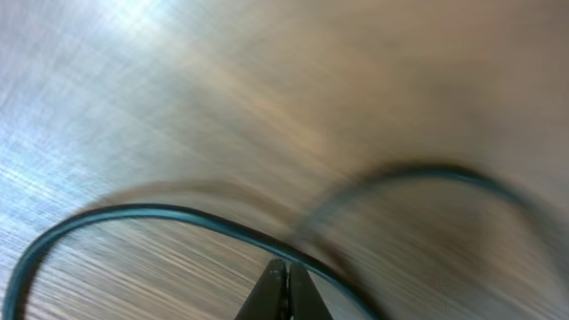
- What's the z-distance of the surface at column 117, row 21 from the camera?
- Close to 121 millimeters.
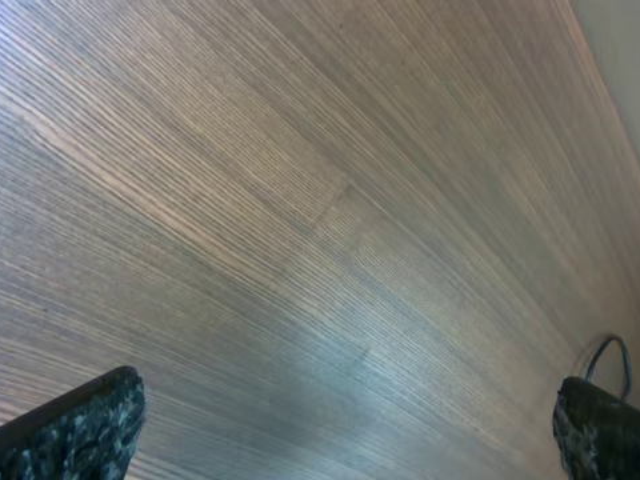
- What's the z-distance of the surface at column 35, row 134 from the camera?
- Close to 225 millimeters.
